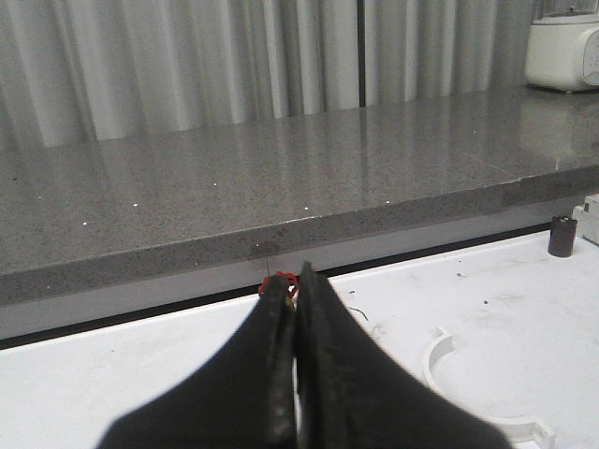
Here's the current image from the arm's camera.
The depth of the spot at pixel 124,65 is 103.8 cm.
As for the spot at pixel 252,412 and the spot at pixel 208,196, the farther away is the spot at pixel 208,196.
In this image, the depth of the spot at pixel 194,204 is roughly 66.6 cm.
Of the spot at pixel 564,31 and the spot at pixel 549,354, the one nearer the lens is the spot at pixel 549,354.
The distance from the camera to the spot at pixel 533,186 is 66.4 cm.
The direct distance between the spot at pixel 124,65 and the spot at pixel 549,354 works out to 98.1 cm.
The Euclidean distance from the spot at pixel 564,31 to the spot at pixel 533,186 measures 67.2 cm.
